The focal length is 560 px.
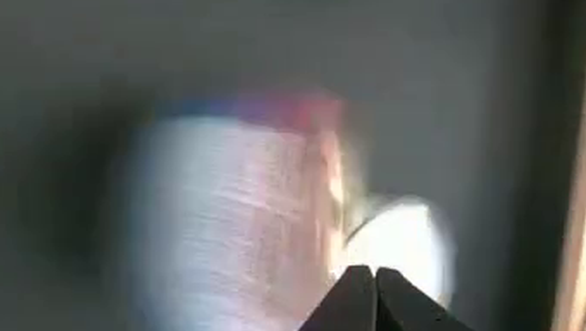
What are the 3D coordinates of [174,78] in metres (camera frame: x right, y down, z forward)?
(-0.039, -0.029, 0.190)

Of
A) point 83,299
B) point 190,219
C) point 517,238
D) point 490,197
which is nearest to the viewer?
point 190,219

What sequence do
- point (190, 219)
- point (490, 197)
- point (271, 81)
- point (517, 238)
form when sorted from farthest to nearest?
1. point (517, 238)
2. point (490, 197)
3. point (271, 81)
4. point (190, 219)

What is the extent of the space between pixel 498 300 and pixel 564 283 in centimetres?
4.4

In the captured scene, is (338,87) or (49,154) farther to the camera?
(338,87)

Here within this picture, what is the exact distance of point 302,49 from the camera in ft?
0.735

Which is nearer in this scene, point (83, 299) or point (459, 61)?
point (83, 299)

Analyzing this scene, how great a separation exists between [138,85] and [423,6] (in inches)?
5.87

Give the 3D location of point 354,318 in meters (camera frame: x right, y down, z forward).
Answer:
(0.009, 0.022, 0.081)

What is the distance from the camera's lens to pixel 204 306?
0.151 metres

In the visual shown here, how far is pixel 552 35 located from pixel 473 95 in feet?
0.315

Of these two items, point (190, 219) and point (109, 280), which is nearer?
point (190, 219)

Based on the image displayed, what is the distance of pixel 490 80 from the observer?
31.7 cm

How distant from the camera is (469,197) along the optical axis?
320 mm

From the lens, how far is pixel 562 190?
40.3 centimetres

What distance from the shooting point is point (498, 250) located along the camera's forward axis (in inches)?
13.93

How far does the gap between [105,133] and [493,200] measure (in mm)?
245

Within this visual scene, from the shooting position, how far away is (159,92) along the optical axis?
0.187 m

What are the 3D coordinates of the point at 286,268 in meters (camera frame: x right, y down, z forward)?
(-0.001, 0.028, 0.151)

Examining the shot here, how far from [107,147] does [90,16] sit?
3.9 centimetres

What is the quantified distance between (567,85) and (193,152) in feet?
1.051

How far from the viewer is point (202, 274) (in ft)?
0.495

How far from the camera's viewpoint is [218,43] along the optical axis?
0.651 feet
